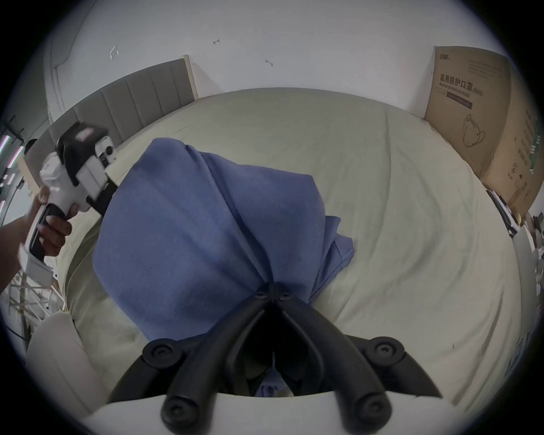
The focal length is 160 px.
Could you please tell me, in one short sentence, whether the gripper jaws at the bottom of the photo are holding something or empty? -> The gripper jaws are closed on a piece of fabric.
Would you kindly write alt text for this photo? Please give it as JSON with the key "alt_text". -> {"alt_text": "Fisheye view of a black gripper holding blue fabric over a bed with a pale green cover, while a hand on the left holds another gripper device."}
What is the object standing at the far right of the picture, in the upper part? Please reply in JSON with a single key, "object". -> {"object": "brown cardboard box"}
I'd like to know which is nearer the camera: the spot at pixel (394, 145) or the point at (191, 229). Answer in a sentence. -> The point at (191, 229) is closer.
